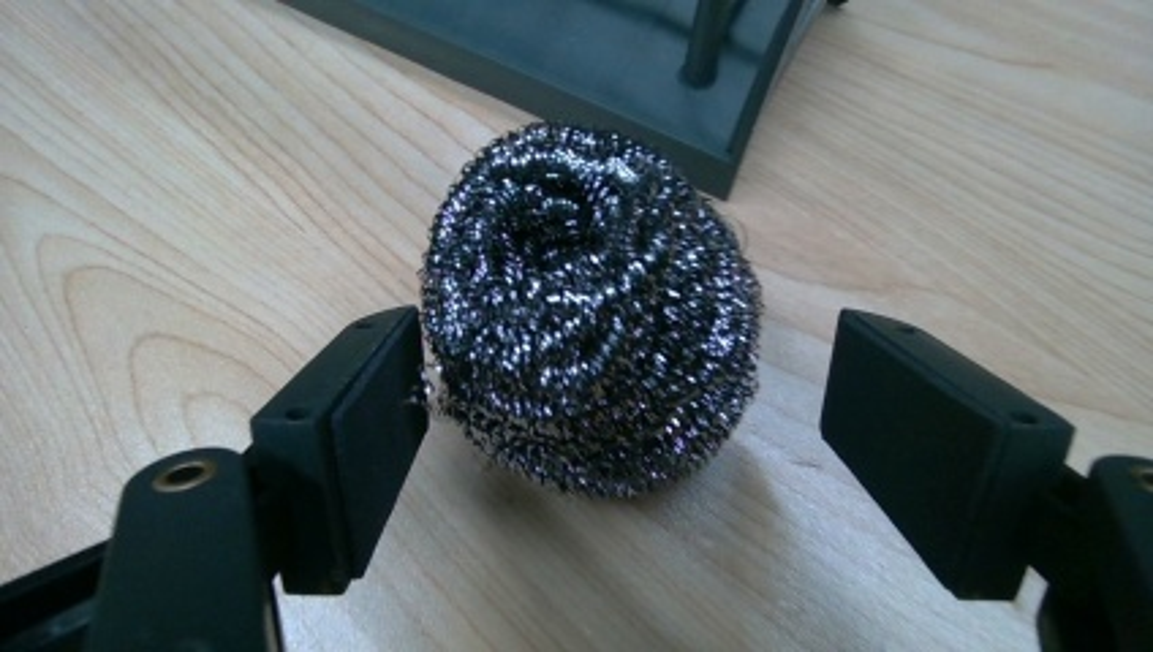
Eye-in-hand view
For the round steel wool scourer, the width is five centimetres.
